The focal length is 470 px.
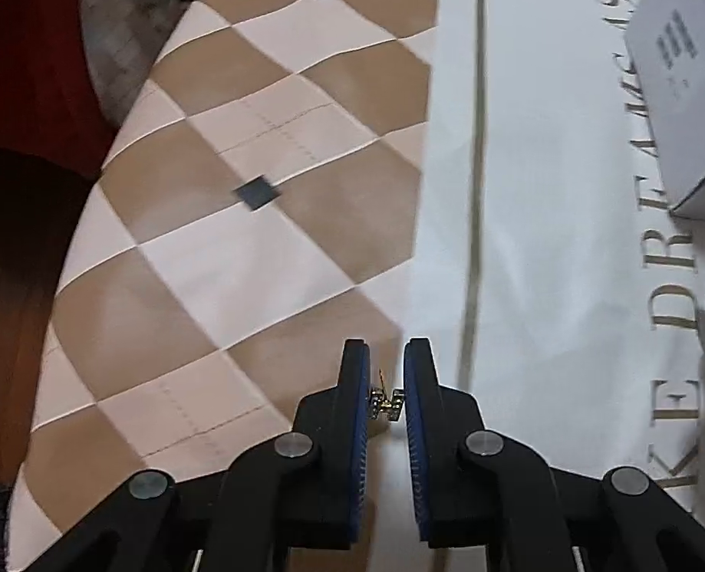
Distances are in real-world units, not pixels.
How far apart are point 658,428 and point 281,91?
0.204 metres

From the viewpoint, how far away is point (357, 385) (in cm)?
9.8

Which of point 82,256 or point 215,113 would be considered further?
point 215,113

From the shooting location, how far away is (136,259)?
0.164 meters

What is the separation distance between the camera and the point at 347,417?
8.5 centimetres

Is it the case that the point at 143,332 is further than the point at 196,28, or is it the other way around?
the point at 196,28

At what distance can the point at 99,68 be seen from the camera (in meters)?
0.311

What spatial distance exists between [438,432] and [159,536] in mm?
50

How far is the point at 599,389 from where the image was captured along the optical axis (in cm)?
14.9

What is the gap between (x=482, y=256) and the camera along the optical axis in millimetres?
164

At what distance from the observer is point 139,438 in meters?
0.145

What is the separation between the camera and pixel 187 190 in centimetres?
17.3

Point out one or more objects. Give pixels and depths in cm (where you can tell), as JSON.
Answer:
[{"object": "brown-and-cream checkered cloth", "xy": [257, 139], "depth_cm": 17.9}, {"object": "small gold trinket", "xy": [385, 403]}]

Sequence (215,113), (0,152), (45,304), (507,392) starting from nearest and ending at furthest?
(507,392), (215,113), (45,304), (0,152)

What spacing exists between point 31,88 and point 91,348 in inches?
14.11

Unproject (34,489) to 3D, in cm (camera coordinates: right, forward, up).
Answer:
(-11.9, 13.5, -8.0)

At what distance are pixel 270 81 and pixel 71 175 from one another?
0.659 metres

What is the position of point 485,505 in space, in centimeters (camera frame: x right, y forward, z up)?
(2.1, 6.8, -3.6)
